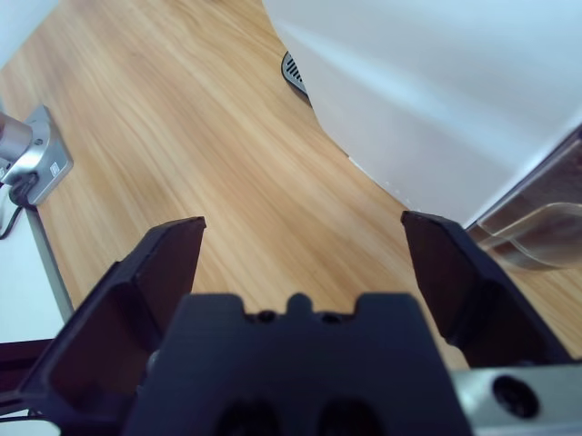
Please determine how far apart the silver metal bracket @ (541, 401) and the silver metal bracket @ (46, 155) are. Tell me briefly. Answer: Best guess: 59.8 centimetres.
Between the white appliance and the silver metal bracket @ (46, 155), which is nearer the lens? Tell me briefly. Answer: The white appliance.
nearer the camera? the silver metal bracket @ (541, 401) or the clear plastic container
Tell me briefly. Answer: I'd say the silver metal bracket.
